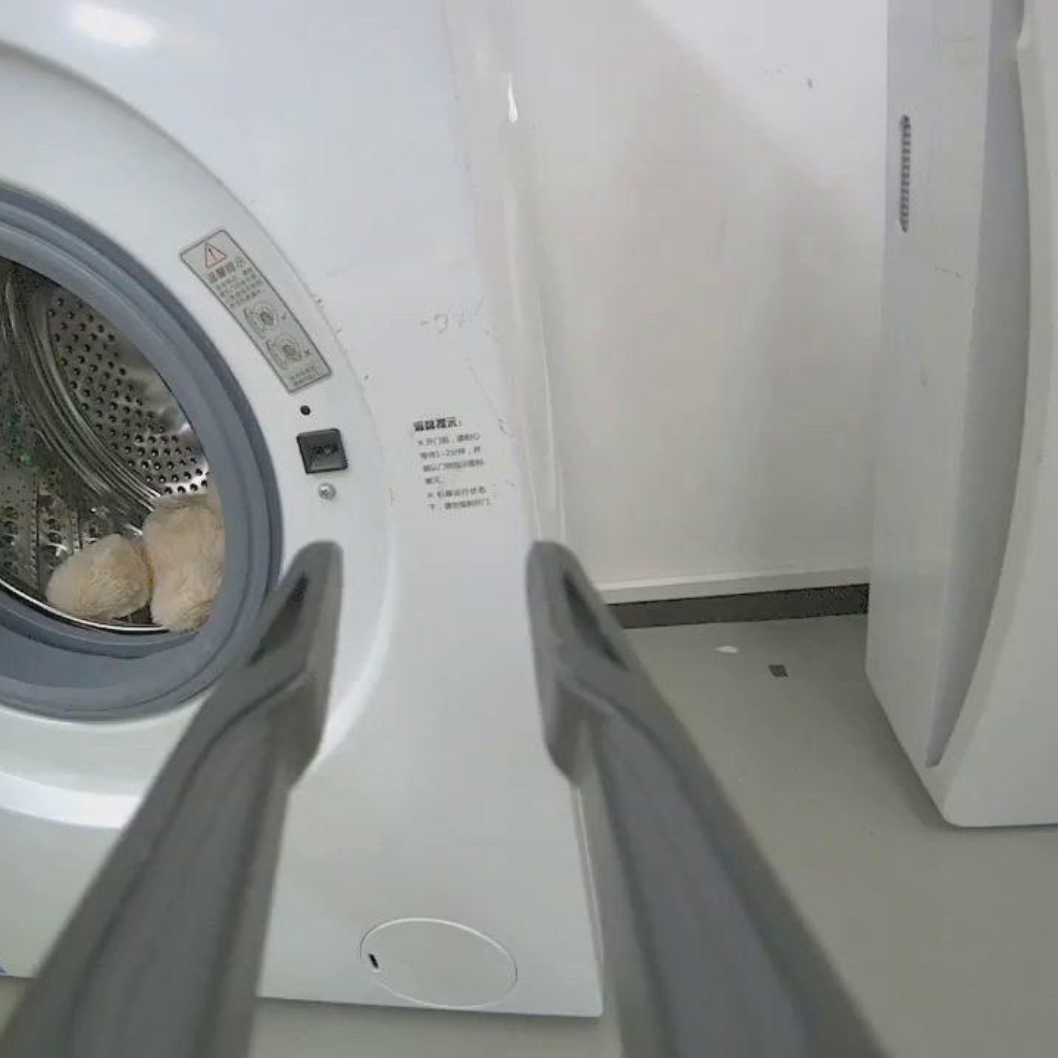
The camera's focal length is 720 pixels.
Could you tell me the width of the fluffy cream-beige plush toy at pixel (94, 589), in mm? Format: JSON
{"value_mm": 81}

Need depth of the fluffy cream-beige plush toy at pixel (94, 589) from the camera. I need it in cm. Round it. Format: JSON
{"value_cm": 58}

